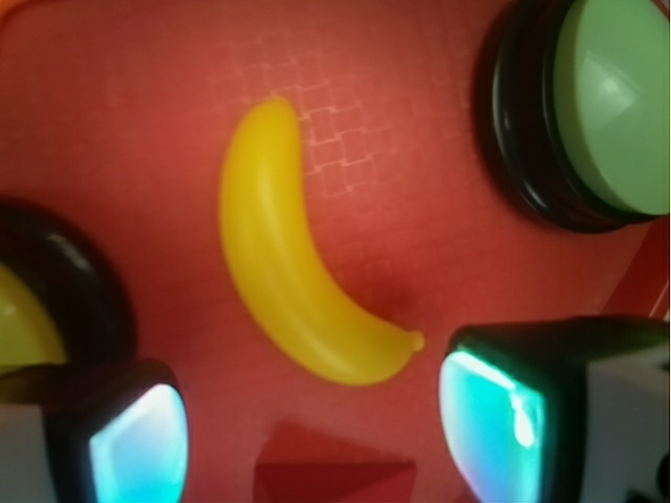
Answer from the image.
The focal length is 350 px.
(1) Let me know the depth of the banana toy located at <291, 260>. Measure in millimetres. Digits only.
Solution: 91
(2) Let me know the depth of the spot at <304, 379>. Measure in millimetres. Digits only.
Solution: 126
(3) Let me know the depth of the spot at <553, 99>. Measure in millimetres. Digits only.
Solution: 93
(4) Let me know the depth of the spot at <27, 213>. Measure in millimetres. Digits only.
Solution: 98
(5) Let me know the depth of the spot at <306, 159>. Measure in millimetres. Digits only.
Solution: 110
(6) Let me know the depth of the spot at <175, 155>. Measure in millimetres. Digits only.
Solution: 105
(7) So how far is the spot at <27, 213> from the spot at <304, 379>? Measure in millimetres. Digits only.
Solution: 105
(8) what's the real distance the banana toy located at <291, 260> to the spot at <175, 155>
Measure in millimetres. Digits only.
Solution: 51
